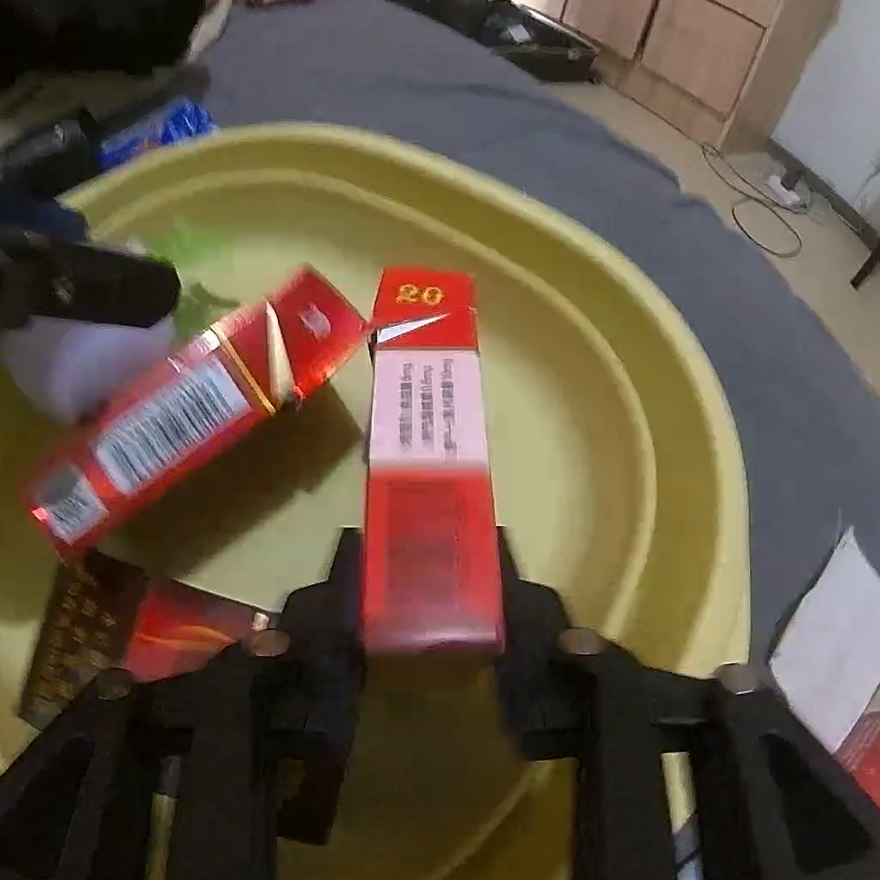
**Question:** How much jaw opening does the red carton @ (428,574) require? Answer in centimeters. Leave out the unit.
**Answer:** 2.2

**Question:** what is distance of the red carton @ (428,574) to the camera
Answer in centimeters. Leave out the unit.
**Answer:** 8.7

